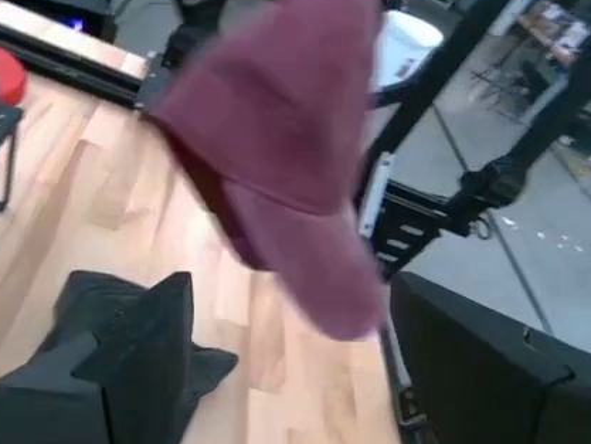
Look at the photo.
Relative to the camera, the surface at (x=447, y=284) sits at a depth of 8.0 ft.
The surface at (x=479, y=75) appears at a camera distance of 17.7 ft.
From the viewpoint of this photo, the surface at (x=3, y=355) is 1.3 ft away.
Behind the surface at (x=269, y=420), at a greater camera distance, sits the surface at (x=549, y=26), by 15.4 ft.
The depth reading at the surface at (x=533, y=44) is 17.3 ft.
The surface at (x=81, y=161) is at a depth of 2.0 ft.
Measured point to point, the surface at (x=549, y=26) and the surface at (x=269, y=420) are 19.4 ft apart.
